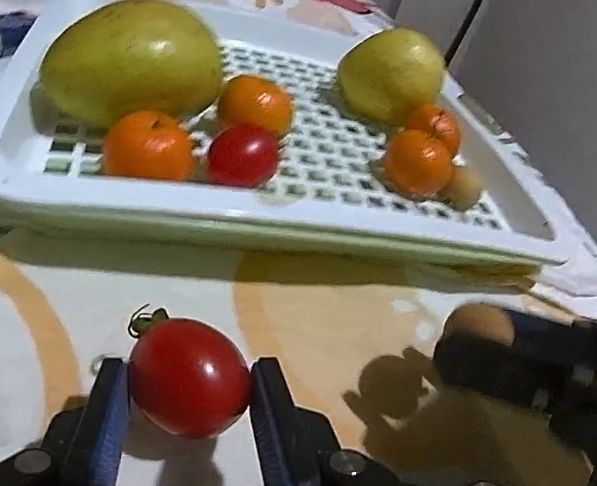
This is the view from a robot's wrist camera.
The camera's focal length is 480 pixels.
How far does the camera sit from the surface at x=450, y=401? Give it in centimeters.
18.5
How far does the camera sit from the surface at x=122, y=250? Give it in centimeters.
17.9
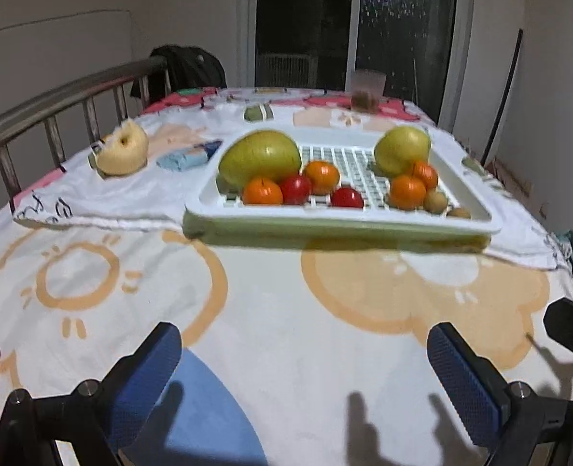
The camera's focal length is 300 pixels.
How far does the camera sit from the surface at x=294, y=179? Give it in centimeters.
28.5
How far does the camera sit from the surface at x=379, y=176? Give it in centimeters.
36.2
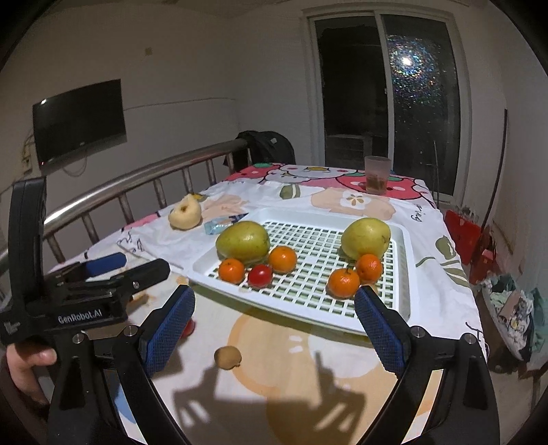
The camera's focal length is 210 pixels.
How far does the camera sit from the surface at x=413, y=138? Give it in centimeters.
150.7
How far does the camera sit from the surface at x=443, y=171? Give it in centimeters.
146.1
